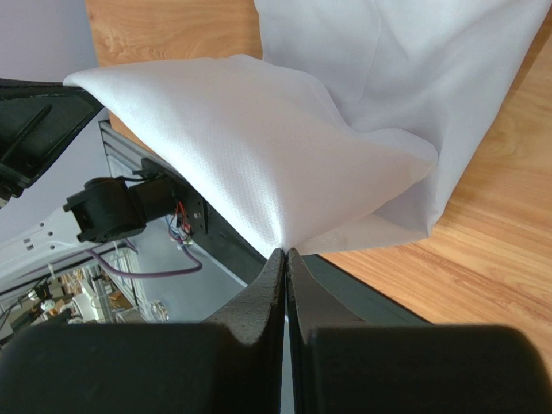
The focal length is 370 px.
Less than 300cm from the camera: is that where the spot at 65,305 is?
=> Yes
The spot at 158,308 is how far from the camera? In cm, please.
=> 90.7cm
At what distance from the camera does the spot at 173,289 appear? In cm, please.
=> 79.9cm
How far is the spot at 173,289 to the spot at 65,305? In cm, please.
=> 81.3cm
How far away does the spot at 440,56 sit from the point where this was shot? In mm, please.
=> 229mm
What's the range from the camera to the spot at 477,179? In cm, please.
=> 24.6cm
